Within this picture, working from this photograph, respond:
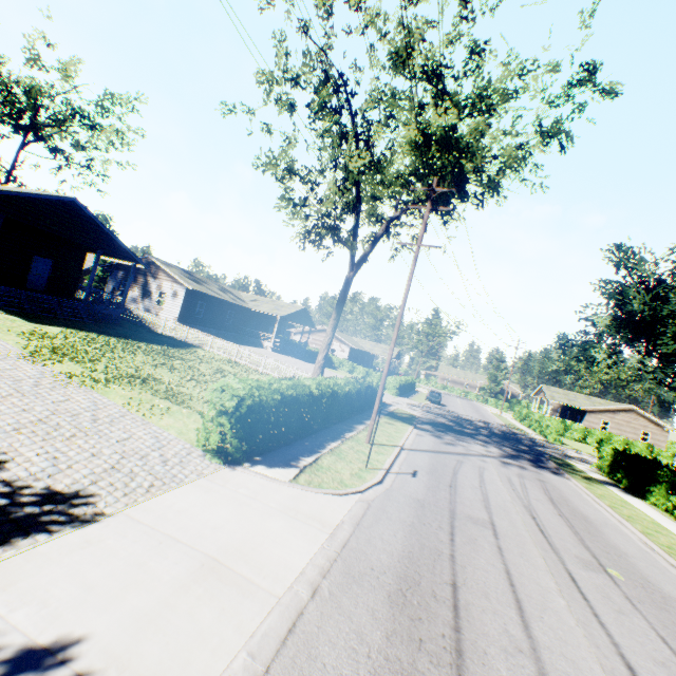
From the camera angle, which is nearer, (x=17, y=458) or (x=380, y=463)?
(x=17, y=458)

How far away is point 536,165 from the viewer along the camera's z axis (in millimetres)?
19391

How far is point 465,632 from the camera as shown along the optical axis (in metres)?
5.21

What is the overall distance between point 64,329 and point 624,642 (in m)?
22.0

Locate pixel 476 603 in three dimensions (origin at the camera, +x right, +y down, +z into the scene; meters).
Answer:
(2.45, 4.69, 5.97)

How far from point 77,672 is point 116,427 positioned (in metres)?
6.55

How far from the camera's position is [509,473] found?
16375 millimetres

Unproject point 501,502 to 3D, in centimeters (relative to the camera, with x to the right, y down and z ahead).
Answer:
(571, 575, 1183)

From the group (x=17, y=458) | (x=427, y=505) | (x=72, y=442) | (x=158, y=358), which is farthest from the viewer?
(x=158, y=358)

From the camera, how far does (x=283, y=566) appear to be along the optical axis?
18.3ft

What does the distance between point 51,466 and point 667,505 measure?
957 inches

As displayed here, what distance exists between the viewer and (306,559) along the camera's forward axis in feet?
19.4

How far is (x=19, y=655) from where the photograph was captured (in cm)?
329

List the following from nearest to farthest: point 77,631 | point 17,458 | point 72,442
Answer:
point 77,631 < point 17,458 < point 72,442

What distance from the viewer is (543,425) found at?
3816cm

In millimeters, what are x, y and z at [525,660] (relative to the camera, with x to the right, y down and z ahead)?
(2758, 4747, 4973)

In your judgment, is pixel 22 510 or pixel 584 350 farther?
pixel 584 350

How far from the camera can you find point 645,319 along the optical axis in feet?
49.9

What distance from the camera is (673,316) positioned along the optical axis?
1340 cm

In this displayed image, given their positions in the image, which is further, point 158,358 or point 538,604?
point 158,358

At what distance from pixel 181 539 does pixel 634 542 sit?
47.0 ft

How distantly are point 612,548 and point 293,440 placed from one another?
1048 cm

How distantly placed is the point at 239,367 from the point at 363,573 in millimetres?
19300
